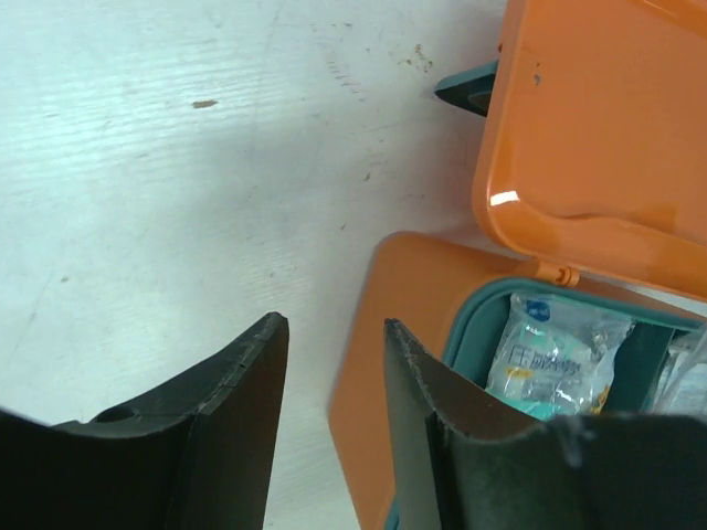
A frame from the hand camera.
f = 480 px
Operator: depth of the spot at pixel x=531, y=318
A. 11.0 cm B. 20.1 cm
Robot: B. 20.1 cm
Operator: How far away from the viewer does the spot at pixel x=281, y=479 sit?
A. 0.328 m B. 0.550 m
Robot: A. 0.328 m
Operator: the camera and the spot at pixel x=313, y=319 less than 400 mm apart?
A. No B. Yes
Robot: B. Yes
